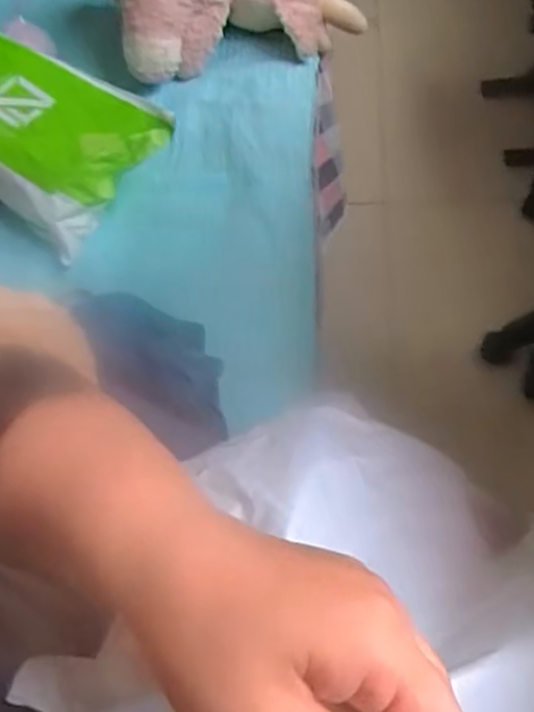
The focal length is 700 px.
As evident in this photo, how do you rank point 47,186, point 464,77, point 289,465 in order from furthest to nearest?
point 464,77 → point 47,186 → point 289,465

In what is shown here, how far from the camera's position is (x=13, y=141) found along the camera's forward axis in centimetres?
65.2

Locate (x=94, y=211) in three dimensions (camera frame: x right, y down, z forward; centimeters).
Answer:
(-16.0, -13.6, 66.6)

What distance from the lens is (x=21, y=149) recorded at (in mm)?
647

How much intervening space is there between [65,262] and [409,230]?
80.0 centimetres

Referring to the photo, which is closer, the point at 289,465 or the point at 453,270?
the point at 289,465

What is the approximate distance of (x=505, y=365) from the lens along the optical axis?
1.08 m

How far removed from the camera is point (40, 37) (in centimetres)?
81.0

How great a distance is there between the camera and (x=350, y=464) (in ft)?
1.26

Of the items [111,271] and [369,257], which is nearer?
[111,271]

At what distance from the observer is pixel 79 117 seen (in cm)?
66.5

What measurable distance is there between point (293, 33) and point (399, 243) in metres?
0.58

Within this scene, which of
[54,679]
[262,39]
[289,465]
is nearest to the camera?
[54,679]

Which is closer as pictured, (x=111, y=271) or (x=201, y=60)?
(x=111, y=271)

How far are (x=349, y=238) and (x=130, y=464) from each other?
1.10 m

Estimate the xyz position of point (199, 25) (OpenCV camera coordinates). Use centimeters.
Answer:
(-7.5, -36.8, 76.9)

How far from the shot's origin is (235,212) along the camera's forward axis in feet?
2.30

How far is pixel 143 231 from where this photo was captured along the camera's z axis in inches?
27.26

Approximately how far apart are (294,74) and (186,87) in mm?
126

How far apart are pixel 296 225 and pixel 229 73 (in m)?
0.23

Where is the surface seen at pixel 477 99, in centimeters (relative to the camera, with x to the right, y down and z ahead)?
(46.1, -56.4, 147.0)

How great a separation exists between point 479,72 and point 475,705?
1.48m

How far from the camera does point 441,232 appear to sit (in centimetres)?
129.7
